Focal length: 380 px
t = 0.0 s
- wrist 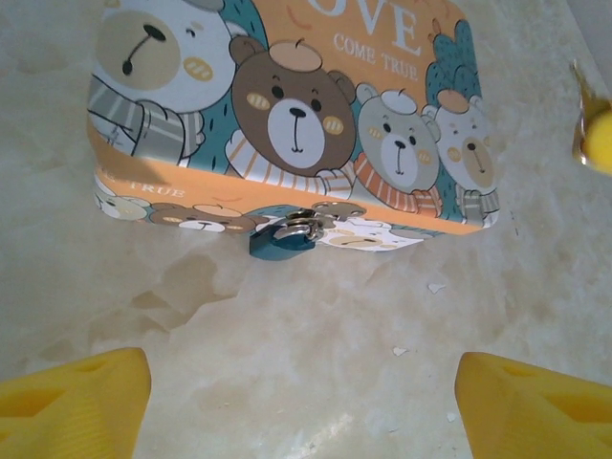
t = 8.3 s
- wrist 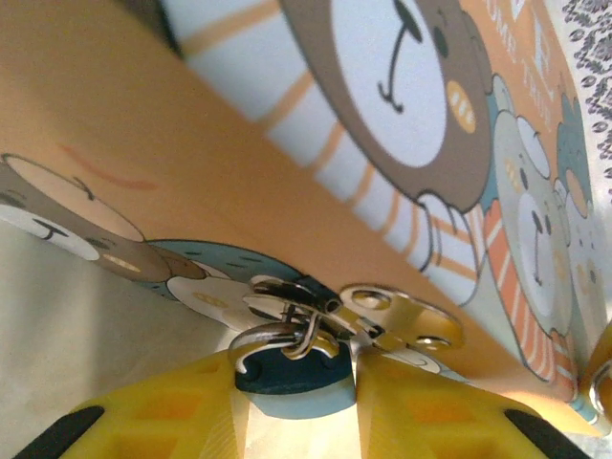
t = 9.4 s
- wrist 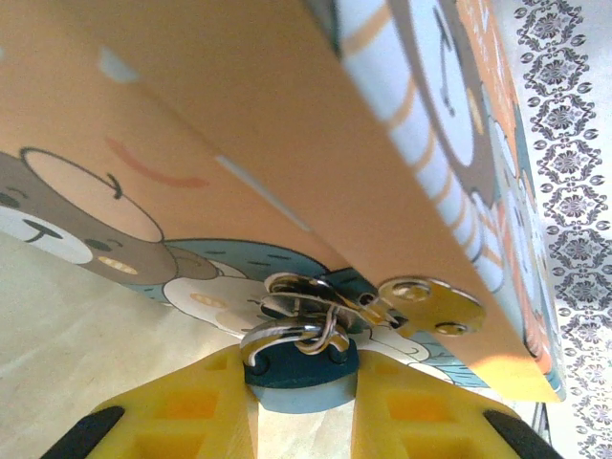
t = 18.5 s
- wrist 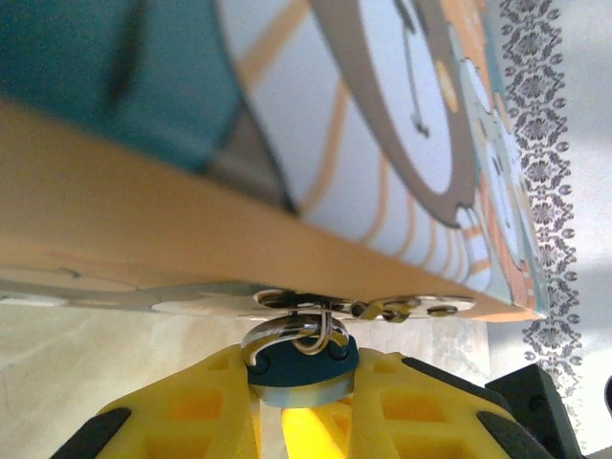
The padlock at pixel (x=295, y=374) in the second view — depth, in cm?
8.0 centimetres.

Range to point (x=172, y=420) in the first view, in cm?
15.6 centimetres.

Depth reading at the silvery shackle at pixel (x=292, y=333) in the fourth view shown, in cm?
7.2 centimetres.

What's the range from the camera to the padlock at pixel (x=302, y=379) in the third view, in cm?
7.8 centimetres.

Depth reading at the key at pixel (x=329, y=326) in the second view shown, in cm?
8.0 centimetres.

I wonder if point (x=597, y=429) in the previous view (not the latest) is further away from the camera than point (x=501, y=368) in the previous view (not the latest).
Yes.

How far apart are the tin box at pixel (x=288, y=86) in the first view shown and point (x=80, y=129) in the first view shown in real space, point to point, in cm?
9.9 centimetres.

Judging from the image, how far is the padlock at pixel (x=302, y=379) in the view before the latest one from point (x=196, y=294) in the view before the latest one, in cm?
3.2 centimetres.

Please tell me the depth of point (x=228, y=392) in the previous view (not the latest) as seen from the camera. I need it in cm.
7.0 centimetres.

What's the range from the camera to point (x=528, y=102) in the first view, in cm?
37.1 centimetres.

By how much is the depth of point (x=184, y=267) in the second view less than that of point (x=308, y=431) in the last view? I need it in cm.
3.2 centimetres.

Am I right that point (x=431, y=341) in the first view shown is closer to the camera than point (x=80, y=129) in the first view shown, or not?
No.

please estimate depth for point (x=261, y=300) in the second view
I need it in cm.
7.6 centimetres.

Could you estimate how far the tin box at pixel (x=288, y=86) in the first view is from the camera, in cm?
13.4 centimetres.

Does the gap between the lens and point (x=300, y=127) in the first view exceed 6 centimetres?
Yes.

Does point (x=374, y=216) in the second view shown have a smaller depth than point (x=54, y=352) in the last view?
Yes.

